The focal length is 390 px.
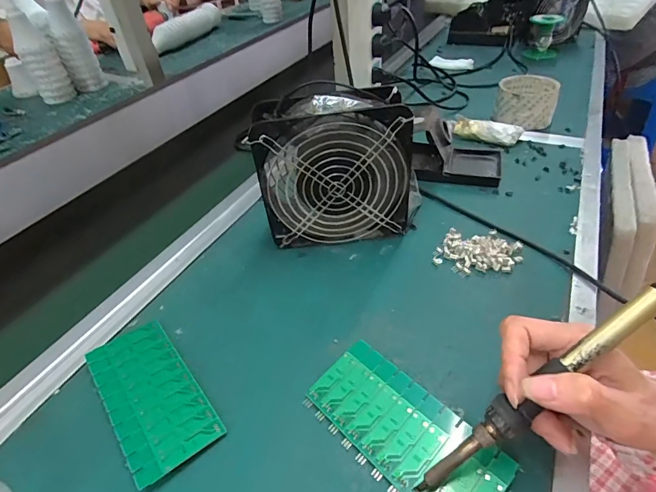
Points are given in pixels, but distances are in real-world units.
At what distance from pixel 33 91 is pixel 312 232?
2.924 feet

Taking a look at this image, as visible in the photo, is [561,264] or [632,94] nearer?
[561,264]

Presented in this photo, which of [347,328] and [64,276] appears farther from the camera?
[64,276]

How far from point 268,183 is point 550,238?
0.302 metres

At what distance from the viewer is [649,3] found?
101.9 centimetres

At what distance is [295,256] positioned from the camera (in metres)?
0.428

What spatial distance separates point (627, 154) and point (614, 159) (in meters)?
0.042

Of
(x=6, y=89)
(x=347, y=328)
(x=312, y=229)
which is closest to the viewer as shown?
(x=347, y=328)

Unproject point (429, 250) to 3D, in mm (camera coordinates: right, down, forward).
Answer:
(109, 5, 416)

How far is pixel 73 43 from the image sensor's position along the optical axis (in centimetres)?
84.6

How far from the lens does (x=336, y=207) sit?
1.318 ft

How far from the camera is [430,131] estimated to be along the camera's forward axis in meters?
0.477

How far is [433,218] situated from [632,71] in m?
1.561

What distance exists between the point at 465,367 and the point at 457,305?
0.065 m

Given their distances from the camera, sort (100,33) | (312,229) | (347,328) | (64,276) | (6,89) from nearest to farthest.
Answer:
(347,328), (312,229), (64,276), (6,89), (100,33)

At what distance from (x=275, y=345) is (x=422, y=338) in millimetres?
130

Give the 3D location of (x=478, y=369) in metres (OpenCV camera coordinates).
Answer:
(0.121, 0.099, 0.311)

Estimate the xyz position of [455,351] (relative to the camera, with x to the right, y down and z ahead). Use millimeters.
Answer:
(107, 89, 325)

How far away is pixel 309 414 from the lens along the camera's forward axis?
29.3cm

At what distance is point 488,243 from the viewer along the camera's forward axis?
1.315ft

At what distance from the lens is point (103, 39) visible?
3.690 feet

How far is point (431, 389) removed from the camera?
303 millimetres

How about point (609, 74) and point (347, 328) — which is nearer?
point (347, 328)
